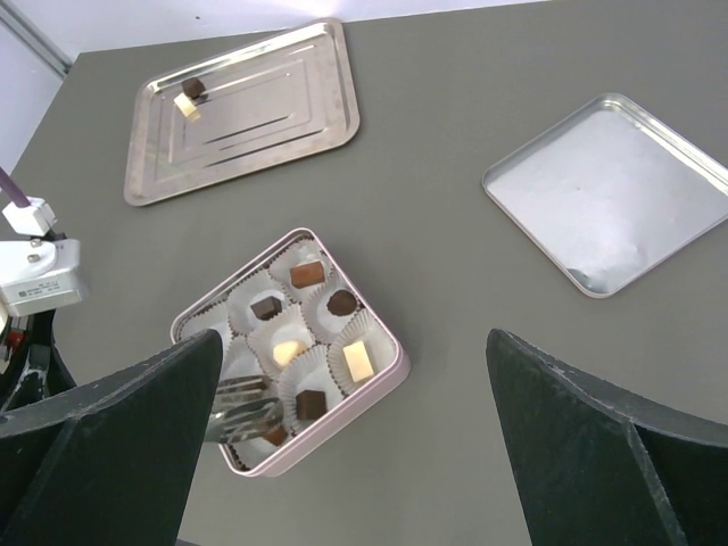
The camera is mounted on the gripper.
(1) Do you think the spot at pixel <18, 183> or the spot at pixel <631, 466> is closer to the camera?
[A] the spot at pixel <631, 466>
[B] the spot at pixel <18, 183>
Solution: [A]
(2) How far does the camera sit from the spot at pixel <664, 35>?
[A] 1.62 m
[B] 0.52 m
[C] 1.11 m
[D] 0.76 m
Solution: [B]
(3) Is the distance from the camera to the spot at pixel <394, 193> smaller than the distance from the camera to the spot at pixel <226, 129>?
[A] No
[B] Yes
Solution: [B]
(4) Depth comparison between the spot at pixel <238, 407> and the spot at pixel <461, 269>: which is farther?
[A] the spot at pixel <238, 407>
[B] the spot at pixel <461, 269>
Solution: [B]
